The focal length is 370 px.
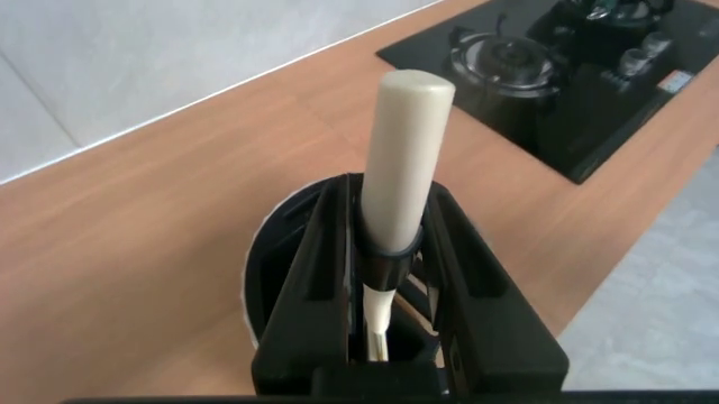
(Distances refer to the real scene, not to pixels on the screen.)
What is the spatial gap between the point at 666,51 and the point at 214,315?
0.962 metres

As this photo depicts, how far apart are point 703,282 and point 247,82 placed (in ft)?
5.678

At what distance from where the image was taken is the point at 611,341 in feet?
3.879

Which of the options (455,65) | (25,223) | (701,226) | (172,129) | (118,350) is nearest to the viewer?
(118,350)

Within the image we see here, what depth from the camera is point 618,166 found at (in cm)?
54.8

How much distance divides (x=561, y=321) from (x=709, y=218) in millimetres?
1681

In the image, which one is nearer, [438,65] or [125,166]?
[125,166]

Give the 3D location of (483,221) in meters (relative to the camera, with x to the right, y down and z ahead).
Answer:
(0.162, 0.022, 0.467)

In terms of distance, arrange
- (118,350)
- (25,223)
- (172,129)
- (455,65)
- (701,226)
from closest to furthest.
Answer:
(118,350) < (25,223) < (172,129) < (455,65) < (701,226)

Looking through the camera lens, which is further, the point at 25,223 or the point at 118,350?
the point at 25,223

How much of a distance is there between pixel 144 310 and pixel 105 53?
13.61 inches

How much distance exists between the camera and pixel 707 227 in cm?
147.6

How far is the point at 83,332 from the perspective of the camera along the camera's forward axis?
35.7cm

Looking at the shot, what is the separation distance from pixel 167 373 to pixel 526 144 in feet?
1.810

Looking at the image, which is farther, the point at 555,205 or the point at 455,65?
the point at 455,65

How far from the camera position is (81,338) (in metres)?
0.354

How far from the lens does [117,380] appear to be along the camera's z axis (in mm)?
333

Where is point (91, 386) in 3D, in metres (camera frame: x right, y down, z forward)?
(-0.245, 0.169, 0.329)

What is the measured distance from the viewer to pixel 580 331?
1187 millimetres

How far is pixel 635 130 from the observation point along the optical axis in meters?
0.583

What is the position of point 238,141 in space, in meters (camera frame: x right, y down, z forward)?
(-0.174, -0.091, 0.530)

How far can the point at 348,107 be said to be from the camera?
23.39 inches

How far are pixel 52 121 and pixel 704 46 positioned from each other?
119.2 cm
